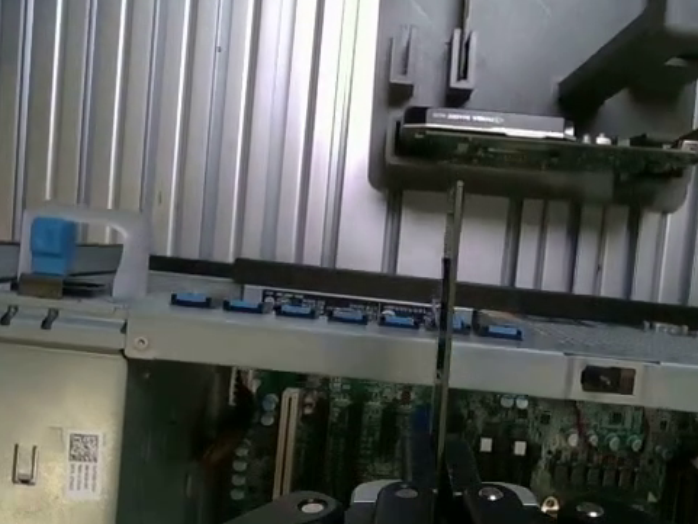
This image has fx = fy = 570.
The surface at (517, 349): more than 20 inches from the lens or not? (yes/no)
no

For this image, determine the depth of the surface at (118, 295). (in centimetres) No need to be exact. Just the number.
23

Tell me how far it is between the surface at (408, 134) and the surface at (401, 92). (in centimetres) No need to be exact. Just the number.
6

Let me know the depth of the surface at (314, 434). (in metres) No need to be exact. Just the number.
0.36

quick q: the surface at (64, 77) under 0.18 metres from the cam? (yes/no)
no

